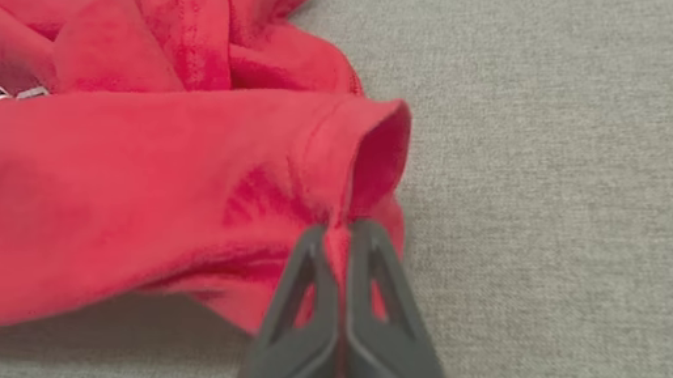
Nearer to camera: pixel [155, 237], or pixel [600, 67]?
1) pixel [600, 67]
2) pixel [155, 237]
2) pixel [155, 237]
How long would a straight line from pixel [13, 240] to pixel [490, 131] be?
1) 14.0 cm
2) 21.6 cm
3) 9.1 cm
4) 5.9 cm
1) 14.0 cm
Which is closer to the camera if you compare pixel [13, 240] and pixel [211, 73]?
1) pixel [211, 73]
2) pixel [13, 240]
2) pixel [13, 240]
